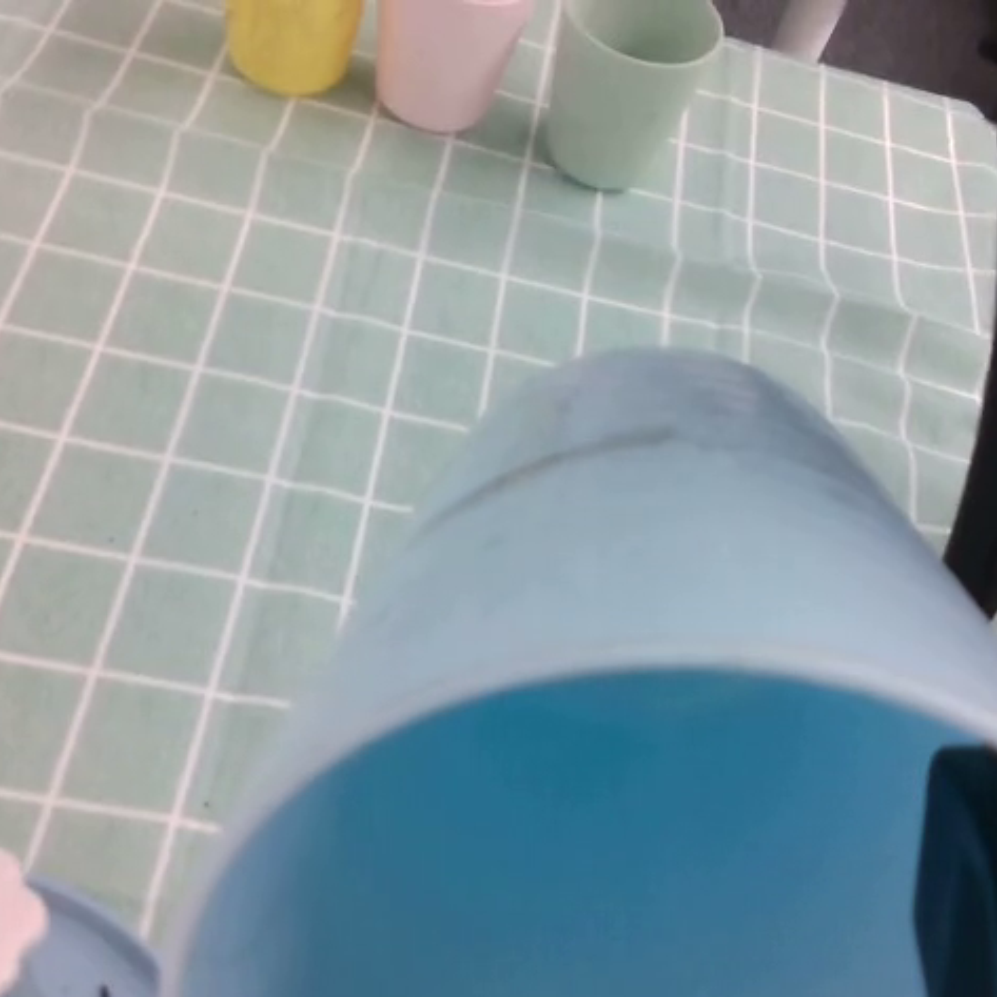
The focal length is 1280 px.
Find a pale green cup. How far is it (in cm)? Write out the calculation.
Location: (635, 87)
Edge pixels: (553, 78), (688, 101)
Span in pixels = √((688 − 553)² + (101 − 78)²) = 137 px
Actual span ≈ 6.6 cm
Depth = focal length × actual span ÷ span in pixels = 1280 × 6.6 ÷ 137 = 61.7 cm
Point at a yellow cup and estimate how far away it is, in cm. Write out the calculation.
Location: (294, 41)
Edge pixels: (228, 48), (353, 48)
Span in pixels = 353 − 228 = 125 px
Actual span ≈ 5.9 cm
Depth = focal length × actual span ÷ span in pixels = 1280 × 5.9 ÷ 125 = 60.4 cm
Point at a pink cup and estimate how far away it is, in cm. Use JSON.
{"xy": [443, 57], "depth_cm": 60.7}
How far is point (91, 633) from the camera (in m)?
0.449
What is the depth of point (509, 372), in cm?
56.8
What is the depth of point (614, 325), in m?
0.600
